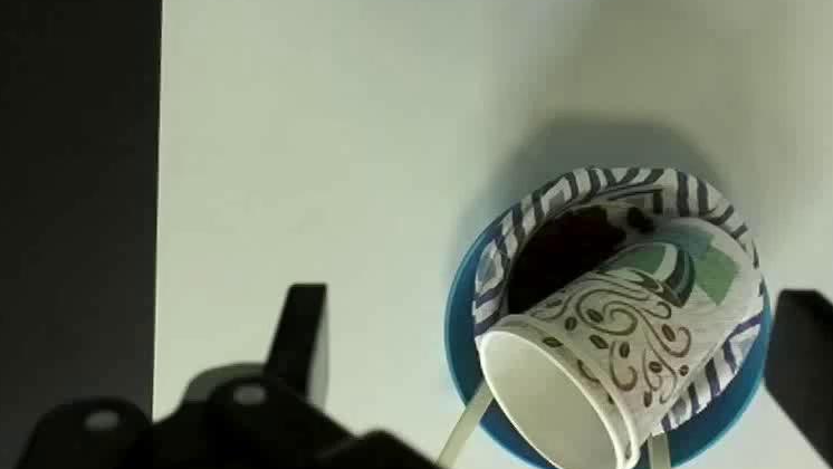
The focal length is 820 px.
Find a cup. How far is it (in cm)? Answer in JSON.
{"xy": [591, 361], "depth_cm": 35.2}
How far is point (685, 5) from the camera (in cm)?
47.8
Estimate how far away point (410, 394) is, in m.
0.543
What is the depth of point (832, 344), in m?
0.137
